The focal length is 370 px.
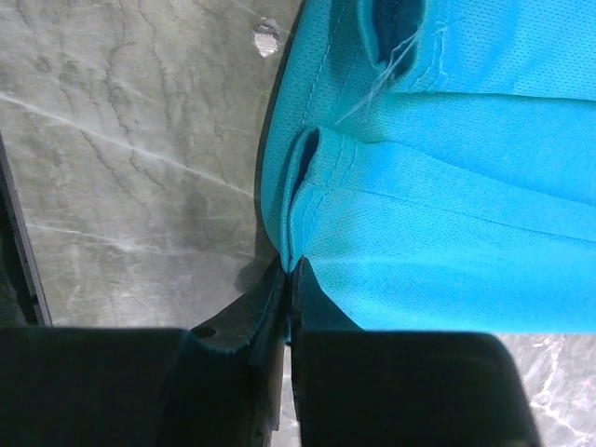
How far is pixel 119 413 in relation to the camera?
1.17 inches

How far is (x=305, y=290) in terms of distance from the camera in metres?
0.106

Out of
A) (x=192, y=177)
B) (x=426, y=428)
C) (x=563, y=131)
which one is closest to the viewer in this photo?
(x=426, y=428)

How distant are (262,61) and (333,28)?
0.024 m

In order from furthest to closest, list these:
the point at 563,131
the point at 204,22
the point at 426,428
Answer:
the point at 563,131 → the point at 204,22 → the point at 426,428

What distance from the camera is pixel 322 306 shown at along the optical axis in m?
0.093

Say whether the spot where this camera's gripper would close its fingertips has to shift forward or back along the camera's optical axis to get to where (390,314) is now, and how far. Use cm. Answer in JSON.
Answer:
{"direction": "forward", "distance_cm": 2.3}

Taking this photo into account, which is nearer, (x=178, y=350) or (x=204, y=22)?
(x=178, y=350)

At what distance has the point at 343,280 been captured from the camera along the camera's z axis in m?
0.159

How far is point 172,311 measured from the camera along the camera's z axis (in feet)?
0.492

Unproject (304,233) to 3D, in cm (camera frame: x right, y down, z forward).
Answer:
(0.0, 0.5, 14.2)

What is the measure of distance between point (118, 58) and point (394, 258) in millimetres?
124

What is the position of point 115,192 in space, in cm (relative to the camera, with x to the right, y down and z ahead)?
(-6.2, -1.0, 11.9)

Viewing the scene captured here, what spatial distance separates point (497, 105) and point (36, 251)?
0.172m

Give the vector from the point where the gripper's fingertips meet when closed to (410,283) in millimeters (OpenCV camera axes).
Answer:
(54, 10, 20)

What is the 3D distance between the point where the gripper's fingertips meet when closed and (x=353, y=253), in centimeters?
2.6

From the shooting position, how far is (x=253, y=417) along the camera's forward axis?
0.066m

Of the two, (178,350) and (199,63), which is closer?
(178,350)

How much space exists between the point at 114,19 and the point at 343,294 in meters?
0.128

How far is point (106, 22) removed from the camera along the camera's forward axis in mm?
95

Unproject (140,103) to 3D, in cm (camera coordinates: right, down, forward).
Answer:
(-4.9, -3.5, 10.7)

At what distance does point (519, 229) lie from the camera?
0.169 metres

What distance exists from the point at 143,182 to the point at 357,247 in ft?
0.276

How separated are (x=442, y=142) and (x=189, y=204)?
0.318ft

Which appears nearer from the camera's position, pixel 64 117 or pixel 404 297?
pixel 64 117

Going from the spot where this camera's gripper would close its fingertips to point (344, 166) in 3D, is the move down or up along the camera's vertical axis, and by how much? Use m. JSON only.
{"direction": "up", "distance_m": 0.038}

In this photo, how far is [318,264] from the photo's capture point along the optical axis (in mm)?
152
